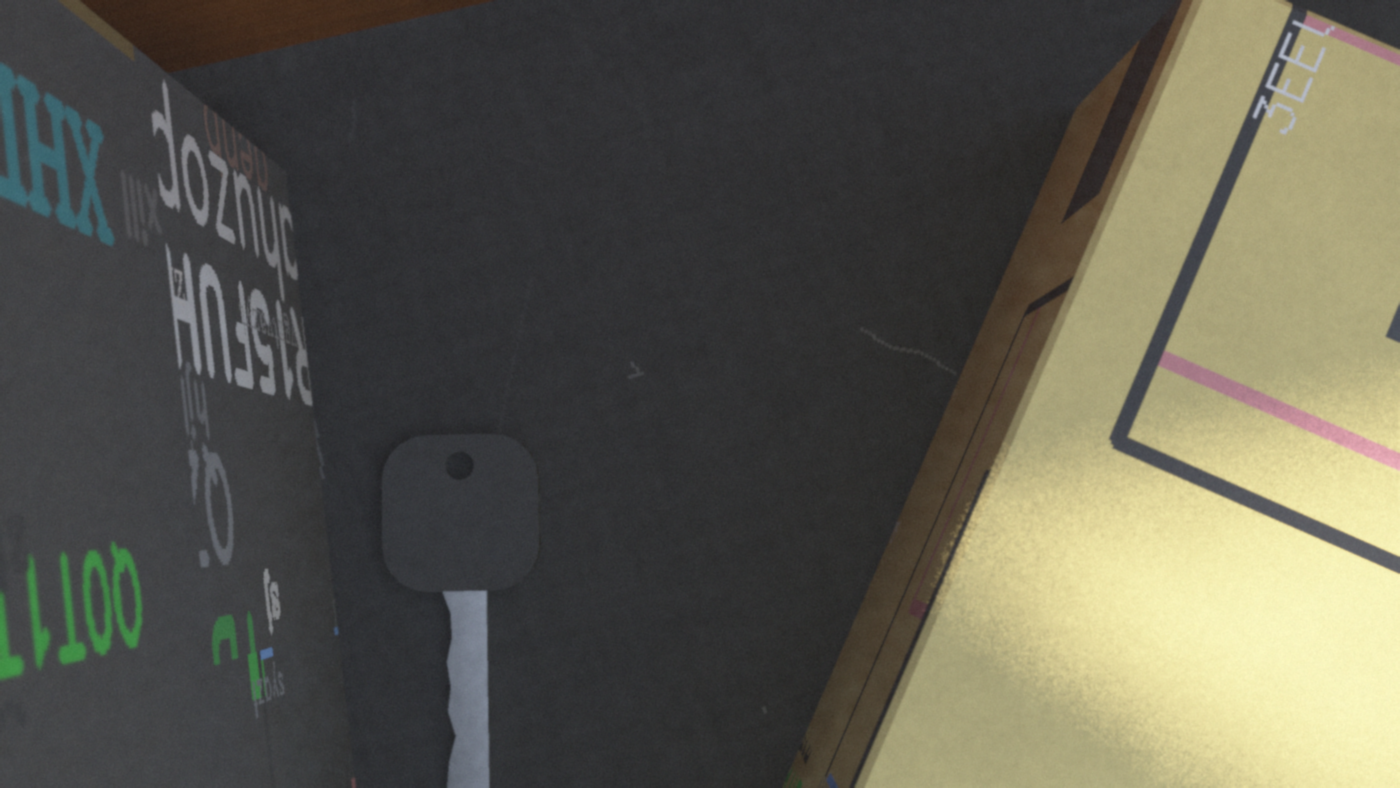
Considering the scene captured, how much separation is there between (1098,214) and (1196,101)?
16mm

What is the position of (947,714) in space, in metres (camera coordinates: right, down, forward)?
(0.026, 0.033, 0.179)

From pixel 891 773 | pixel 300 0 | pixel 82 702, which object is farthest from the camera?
pixel 300 0

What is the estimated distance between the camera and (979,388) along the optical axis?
0.219 metres

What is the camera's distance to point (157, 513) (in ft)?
0.556

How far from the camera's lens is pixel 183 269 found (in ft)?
0.622

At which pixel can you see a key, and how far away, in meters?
(463, 559), 0.242 meters

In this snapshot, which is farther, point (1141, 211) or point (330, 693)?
point (330, 693)

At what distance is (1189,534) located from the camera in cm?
18.0

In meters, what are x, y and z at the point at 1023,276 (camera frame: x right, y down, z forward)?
(0.042, -0.015, 0.225)

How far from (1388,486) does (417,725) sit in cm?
13.4

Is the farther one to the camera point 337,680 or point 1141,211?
point 337,680

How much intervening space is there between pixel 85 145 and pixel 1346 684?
0.137 metres

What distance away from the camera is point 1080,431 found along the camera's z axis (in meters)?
0.181

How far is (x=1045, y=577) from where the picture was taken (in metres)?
0.180

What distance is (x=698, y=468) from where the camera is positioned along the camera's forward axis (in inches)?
9.70

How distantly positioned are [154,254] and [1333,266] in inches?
4.86

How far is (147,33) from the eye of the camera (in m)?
0.232
